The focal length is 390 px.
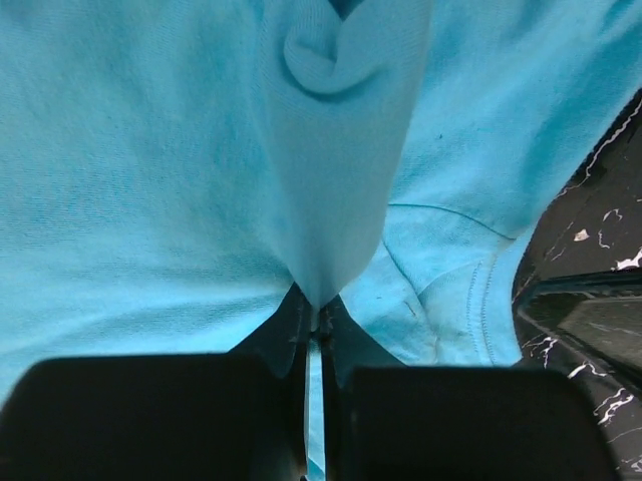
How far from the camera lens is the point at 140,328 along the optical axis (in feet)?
0.503

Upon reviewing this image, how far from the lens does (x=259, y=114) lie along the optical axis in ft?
0.354

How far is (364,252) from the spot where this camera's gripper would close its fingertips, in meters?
0.025

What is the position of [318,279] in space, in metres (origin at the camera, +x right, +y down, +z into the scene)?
(-0.001, 0.012, 0.139)

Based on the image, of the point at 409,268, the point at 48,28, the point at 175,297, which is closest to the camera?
the point at 48,28

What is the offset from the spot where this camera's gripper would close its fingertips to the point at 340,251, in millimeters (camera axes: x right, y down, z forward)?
(9, -17, -1)

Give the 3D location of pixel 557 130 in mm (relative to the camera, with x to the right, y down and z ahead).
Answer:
(74, -36, 122)

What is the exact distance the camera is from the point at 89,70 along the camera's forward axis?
0.092 m

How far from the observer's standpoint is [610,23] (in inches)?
4.03

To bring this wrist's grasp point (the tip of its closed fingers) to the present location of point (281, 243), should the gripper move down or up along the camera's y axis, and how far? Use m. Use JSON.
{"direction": "up", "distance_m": 0.020}

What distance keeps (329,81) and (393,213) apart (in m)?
0.059

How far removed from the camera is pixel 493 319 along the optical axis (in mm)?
196

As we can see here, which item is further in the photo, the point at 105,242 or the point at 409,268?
the point at 409,268

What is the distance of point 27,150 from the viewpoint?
4.02 inches

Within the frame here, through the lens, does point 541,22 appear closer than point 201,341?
Yes

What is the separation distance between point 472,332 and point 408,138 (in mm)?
120

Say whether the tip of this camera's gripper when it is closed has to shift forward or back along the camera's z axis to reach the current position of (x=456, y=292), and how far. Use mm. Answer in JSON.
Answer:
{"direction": "forward", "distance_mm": 33}

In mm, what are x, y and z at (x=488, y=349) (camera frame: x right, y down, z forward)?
(88, 56, 206)

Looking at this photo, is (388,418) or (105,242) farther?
(105,242)

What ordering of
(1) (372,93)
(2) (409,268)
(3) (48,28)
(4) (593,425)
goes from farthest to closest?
(2) (409,268)
(1) (372,93)
(3) (48,28)
(4) (593,425)

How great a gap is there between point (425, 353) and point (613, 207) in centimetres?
10.4

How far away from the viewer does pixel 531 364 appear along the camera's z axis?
0.234 meters

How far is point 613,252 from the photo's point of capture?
0.177 metres

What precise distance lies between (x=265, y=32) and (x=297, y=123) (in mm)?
24

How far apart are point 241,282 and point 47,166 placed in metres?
0.071

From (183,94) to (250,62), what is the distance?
20 millimetres

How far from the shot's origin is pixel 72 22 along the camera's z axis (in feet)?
0.279
